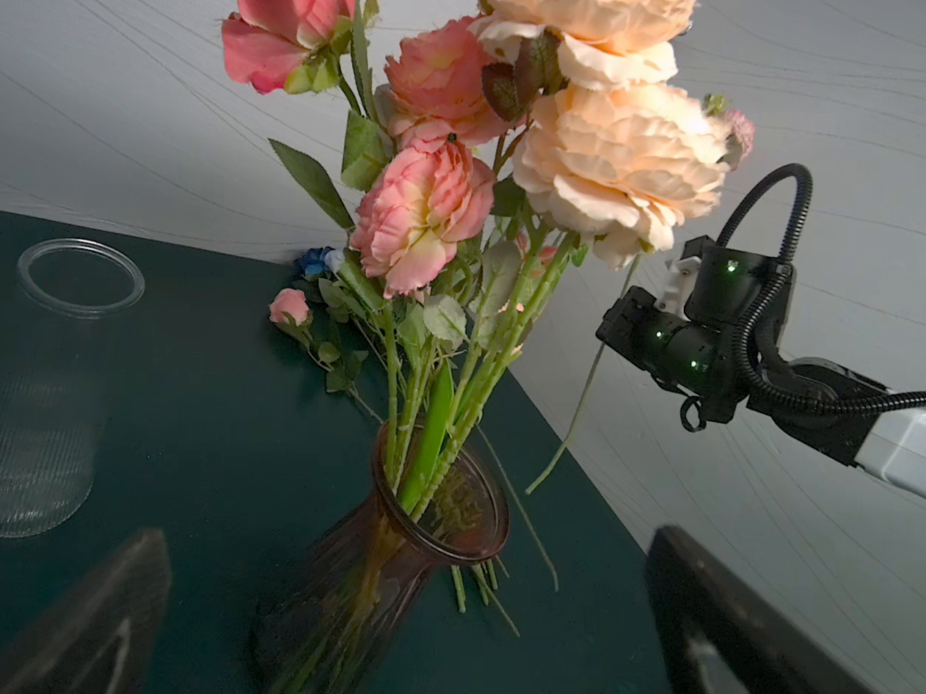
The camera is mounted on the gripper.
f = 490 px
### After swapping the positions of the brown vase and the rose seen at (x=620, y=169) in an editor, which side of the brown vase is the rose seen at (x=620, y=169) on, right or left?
left

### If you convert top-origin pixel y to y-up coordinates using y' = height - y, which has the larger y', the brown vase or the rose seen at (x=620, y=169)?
the rose

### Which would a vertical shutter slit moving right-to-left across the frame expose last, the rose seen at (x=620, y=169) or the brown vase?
the brown vase

